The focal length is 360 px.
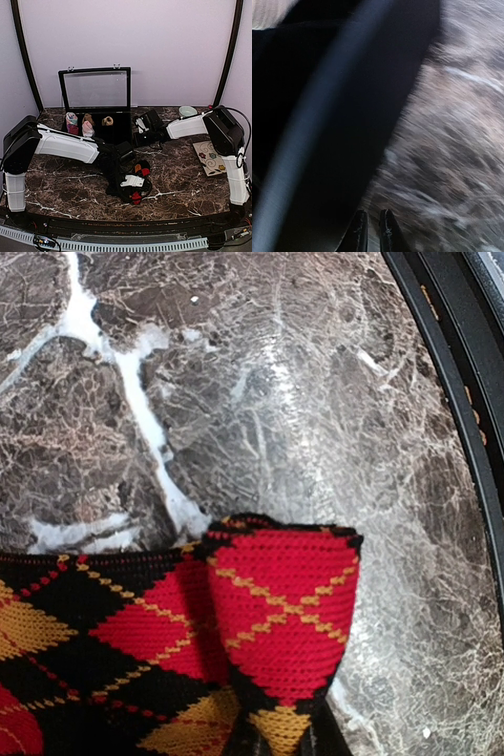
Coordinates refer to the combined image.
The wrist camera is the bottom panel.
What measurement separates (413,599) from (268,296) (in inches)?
4.23

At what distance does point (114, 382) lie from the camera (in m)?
0.095

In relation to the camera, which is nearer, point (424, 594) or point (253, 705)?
point (253, 705)

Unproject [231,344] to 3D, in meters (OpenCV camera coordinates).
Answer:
(-0.007, -0.047, 0.100)

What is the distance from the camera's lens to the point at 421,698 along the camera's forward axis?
10.3cm

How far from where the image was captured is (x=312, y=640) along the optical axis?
6.4cm

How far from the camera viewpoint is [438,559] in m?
0.105

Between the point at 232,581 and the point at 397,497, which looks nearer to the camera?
the point at 232,581

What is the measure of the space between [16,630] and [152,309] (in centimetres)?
10.1

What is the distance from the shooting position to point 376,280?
10.9 centimetres

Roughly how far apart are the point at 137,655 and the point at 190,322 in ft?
0.313

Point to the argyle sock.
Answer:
(285, 609)

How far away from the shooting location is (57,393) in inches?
3.64

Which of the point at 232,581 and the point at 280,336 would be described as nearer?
the point at 232,581

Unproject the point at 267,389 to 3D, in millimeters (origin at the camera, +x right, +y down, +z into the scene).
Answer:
(4, -33, 101)

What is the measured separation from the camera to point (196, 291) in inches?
3.91

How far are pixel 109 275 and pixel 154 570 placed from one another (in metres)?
0.094

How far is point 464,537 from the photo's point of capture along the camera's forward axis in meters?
0.107
